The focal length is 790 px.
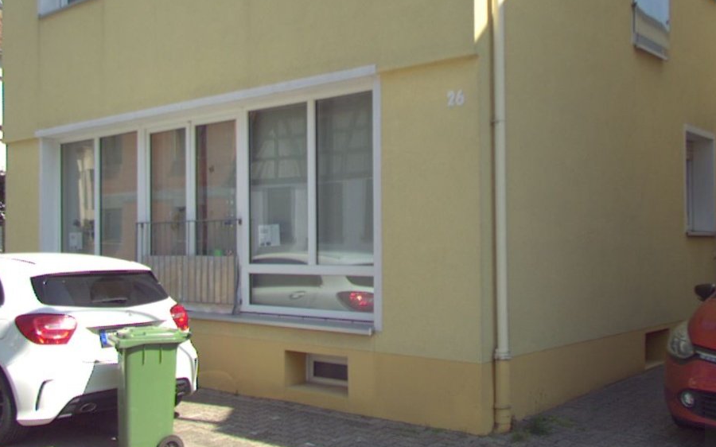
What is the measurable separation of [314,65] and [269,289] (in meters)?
2.98

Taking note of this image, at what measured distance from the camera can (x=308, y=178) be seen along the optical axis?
7748mm

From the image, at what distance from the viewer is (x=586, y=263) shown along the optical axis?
7.50 metres

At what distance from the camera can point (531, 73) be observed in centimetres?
672

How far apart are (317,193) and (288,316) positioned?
1185 mm

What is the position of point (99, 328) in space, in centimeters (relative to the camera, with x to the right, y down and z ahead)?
(-199, 78, 599)

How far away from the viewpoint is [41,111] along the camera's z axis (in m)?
10.0

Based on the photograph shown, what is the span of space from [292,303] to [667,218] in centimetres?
443

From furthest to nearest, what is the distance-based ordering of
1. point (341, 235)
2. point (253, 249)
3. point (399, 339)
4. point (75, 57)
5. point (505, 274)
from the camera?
point (75, 57) > point (253, 249) > point (341, 235) > point (399, 339) > point (505, 274)

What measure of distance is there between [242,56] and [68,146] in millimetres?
3990

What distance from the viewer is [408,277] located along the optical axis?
649cm

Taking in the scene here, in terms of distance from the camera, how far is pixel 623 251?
8.21m

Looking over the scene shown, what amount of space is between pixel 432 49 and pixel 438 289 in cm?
184

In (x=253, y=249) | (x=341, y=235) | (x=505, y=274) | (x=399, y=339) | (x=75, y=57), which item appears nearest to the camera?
(x=505, y=274)

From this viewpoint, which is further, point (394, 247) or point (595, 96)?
point (595, 96)

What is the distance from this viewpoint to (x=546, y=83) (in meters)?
6.94

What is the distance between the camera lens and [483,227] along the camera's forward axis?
6.10m

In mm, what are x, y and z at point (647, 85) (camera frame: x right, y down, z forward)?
(3102, -1443, 8816)

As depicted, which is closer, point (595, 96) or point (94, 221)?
point (595, 96)

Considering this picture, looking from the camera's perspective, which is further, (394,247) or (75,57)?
(75,57)

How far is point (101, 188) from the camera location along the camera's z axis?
973cm

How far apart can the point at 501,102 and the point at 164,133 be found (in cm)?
449

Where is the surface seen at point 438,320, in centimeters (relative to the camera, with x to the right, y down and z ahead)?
(63, 75, 632)
